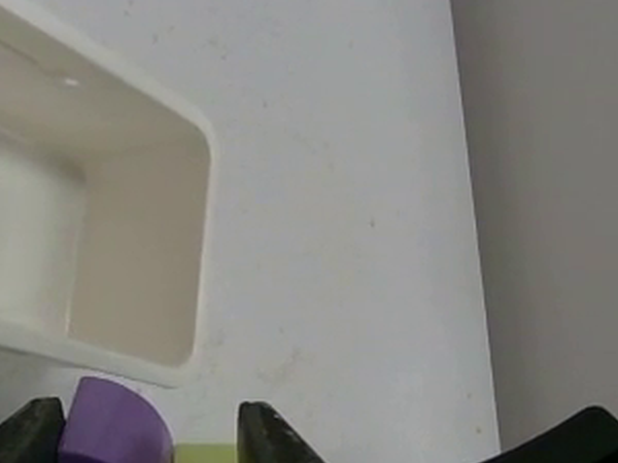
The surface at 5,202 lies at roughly 278 mm from the camera.
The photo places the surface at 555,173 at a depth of 680 mm.
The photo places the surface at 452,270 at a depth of 622 mm.
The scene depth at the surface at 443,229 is 620 mm.
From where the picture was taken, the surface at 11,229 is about 278 mm away.
